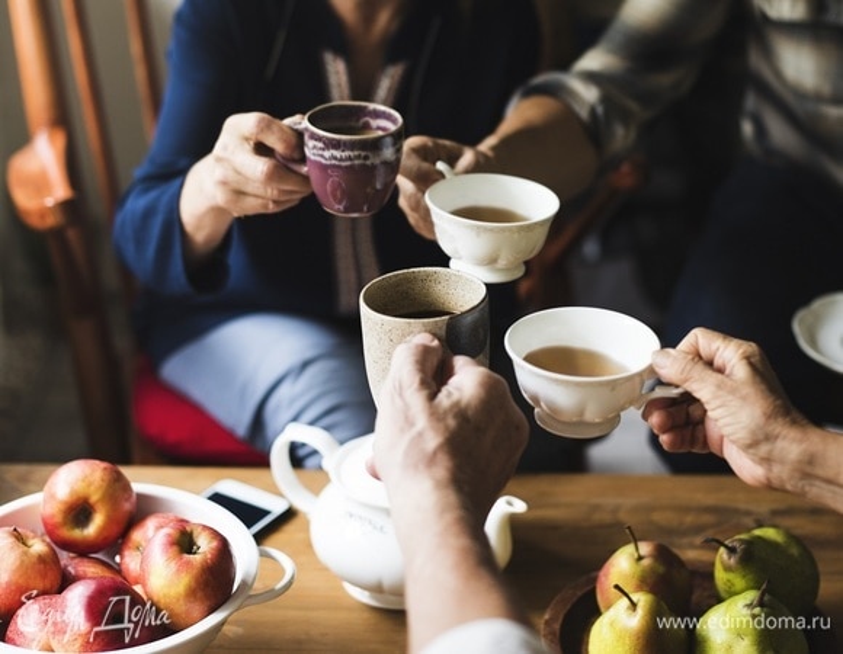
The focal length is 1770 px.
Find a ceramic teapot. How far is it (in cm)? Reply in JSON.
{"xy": [361, 516], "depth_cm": 136.1}
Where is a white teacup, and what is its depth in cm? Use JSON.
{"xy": [583, 368], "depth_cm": 128.7}
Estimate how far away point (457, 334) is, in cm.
122.4
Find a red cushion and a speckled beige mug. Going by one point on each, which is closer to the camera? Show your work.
Red cushion: pixel (183, 426), depth: about 174.4 cm
Speckled beige mug: pixel (420, 314), depth: about 127.1 cm
Depths: 127.1 < 174.4
Closer to the camera: speckled beige mug
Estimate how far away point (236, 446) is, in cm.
173.3
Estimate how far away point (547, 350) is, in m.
1.291
